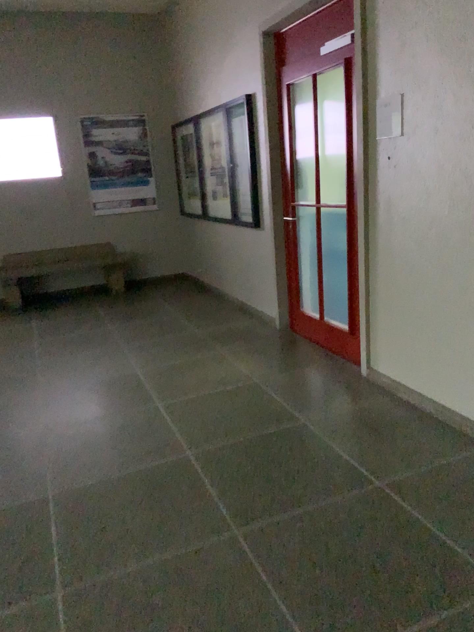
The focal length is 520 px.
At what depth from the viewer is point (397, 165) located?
2.89 meters

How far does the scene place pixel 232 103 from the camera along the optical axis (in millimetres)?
4770

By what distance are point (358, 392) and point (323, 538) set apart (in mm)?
1344

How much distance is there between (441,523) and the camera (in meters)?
2.04

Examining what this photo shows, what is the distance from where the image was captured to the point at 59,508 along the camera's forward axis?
7.72 ft

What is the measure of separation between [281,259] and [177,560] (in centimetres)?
287

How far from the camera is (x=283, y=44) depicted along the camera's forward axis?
12.9 feet

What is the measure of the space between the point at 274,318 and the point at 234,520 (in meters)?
2.61

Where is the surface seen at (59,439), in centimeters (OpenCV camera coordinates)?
(-101, 74, 299)

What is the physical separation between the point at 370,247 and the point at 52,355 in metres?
2.79

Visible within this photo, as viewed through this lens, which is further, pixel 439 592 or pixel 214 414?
pixel 214 414

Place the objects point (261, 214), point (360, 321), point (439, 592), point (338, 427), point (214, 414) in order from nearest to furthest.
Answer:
point (439, 592), point (338, 427), point (214, 414), point (360, 321), point (261, 214)

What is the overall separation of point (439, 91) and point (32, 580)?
2718 millimetres

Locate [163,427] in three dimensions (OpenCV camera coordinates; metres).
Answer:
(-0.42, 0.69, 3.05)

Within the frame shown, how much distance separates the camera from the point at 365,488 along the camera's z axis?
231 cm

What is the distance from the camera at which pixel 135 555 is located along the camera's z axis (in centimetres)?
202

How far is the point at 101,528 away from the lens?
219cm

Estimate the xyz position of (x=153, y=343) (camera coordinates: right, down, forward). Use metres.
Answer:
(-0.72, 0.30, 4.55)

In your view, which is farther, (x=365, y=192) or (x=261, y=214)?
(x=261, y=214)

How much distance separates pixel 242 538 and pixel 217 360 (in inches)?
79.9

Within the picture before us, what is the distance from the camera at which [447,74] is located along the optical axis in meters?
2.43

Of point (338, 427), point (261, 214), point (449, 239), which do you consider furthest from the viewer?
point (261, 214)

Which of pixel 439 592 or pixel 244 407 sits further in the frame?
pixel 244 407
